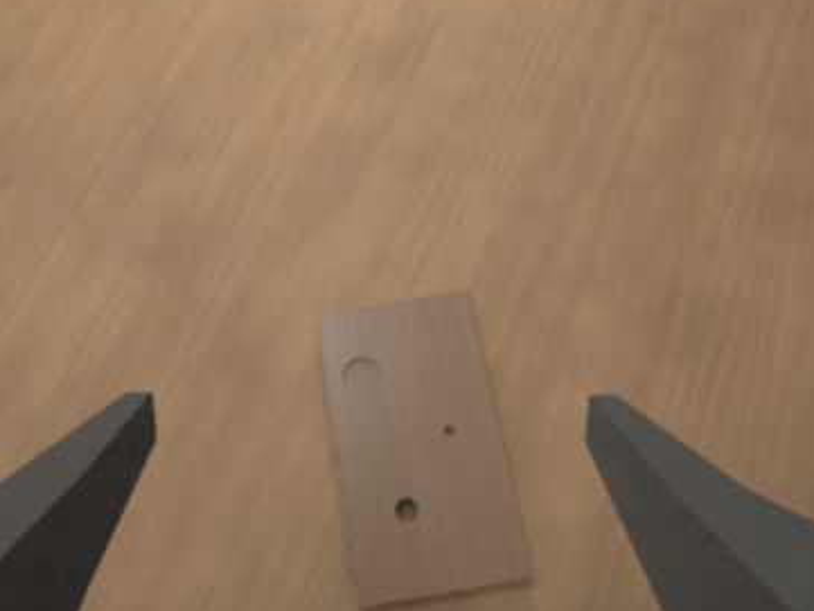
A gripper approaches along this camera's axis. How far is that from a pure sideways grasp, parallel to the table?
Roughly 73°
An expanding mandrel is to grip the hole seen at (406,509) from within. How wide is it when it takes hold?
Roughly 1 cm
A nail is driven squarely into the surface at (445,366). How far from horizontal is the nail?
Roughly 90°
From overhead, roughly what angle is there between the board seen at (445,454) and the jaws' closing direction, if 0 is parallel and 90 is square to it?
Roughly 80°
